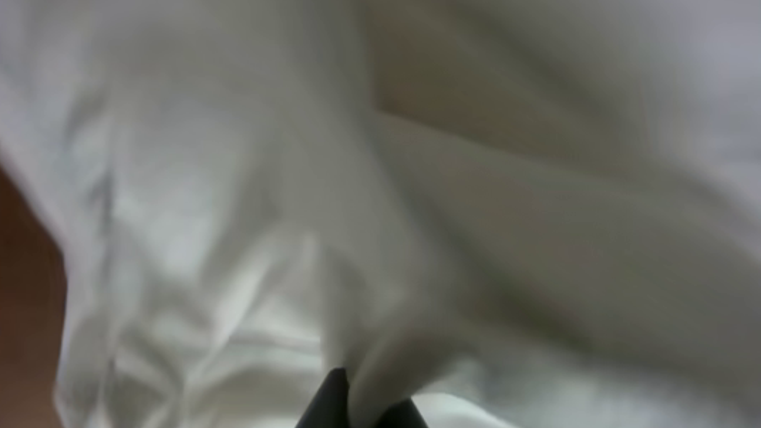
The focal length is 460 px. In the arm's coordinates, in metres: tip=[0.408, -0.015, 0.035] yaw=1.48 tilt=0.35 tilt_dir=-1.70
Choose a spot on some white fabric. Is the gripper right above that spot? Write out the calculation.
White fabric: at (505, 215)
Where the gripper would land: (412, 296)
Offset right in the image ≈ 0.022 m
Offset up in the image ≈ 0.026 m
Image right, in the arm's axes = (cos(yaw), sin(yaw)) = (cos(1.48), sin(1.48)) = (0.091, 0.996)
Image up, in the arm's axes = (-sin(yaw), cos(yaw)) = (-0.996, 0.091)
Move = offset right * image right + offset up * image up = 0.022 * (0.091, 0.996) + 0.026 * (-0.996, 0.091) = (-0.024, 0.024) m
New position = tip + move = (0.408, -0.015) + (-0.024, 0.024) = (0.384, 0.009) m
Length of the move = sqrt((-0.024)^2 + 0.024^2) = 0.034 m
Lined up (within 0.02 m)? 0.034 >= 0.02, so no
